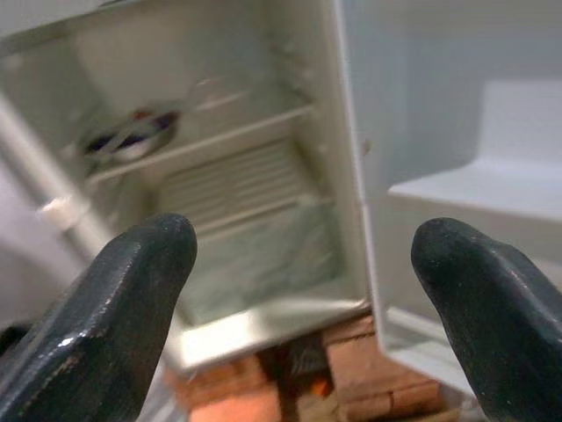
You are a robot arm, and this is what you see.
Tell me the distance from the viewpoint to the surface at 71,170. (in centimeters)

51.5 centimeters

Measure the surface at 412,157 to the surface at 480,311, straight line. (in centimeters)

33.9 centimeters

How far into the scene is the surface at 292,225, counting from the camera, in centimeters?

67.6 centimeters

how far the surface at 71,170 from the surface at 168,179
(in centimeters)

27.3 centimeters

